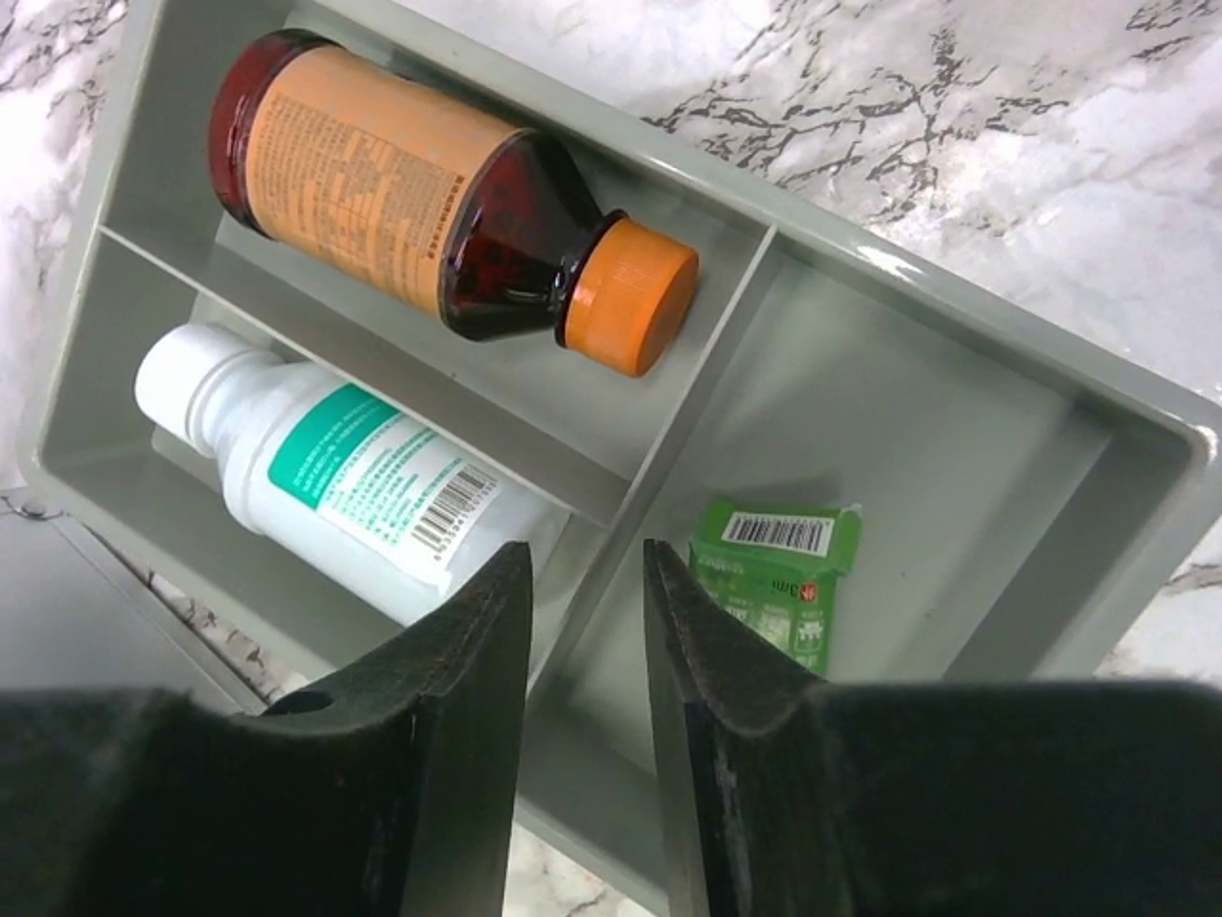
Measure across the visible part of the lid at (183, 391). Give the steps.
Real size ≈ 2.6 cm
Endpoints: (166, 429), (215, 326)
Size in the image = √((215 − 166)² + (429 − 326)²) = 114 px
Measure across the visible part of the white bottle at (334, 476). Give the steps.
Real size ≈ 3.8 cm
Endpoints: (290, 549), (380, 402)
Size in the image = √((380 − 290)² + (549 − 402)²) = 172 px
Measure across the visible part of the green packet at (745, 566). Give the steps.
Real size ≈ 3.0 cm
Endpoints: (690, 553), (834, 589)
Size in the image = √((834 − 690)² + (589 − 553)²) = 148 px
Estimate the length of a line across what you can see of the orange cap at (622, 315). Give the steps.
Real size ≈ 2.7 cm
Endpoints: (602, 361), (660, 234)
Size in the image = √((660 − 602)² + (361 − 234)²) = 140 px
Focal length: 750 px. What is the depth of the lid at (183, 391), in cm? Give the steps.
Depth = focal length × real size / size in the image = 750 × 2.6 / 114 = 17.1 cm
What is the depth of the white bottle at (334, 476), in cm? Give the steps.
Depth = focal length × real size / size in the image = 750 × 3.8 / 172 = 16.6 cm
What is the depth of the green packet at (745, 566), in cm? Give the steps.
Depth = focal length × real size / size in the image = 750 × 3.0 / 148 = 15.2 cm
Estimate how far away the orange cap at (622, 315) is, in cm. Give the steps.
Depth = focal length × real size / size in the image = 750 × 2.7 / 140 = 14.5 cm
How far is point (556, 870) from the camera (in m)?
0.21
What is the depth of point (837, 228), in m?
0.13
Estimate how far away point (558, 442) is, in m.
0.19
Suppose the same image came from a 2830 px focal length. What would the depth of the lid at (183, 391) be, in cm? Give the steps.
Depth = focal length × real size / size in the image = 2830 × 2.6 / 114 = 64.5 cm
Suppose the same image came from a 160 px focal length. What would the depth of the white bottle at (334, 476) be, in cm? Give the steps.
Depth = focal length × real size / size in the image = 160 × 3.8 / 172 = 3.5 cm
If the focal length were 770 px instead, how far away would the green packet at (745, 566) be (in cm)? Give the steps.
Depth = focal length × real size / size in the image = 770 × 3.0 / 148 = 15.6 cm
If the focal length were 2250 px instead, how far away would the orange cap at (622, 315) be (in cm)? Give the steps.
Depth = focal length × real size / size in the image = 2250 × 2.7 / 140 = 43.4 cm
